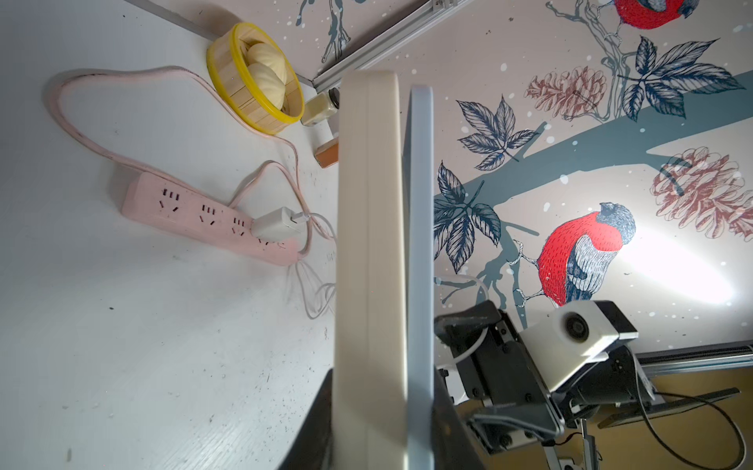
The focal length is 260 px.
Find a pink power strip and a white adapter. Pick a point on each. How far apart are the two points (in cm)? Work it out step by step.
Pink power strip: pixel (160, 204), depth ≈ 27.7 cm
White adapter: pixel (278, 226), depth ≈ 36.1 cm
Difference in the image plane ≈ 9.5 cm
Depth difference = 36.1 - 27.7 = 8.4 cm
Total distance = sqrt(difference in the image plane^2 + depth difference^2) = sqrt(9.5^2 + 8.4^2) = 12.7 cm
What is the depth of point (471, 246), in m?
0.81
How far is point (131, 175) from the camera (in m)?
0.28
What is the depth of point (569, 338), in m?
0.22
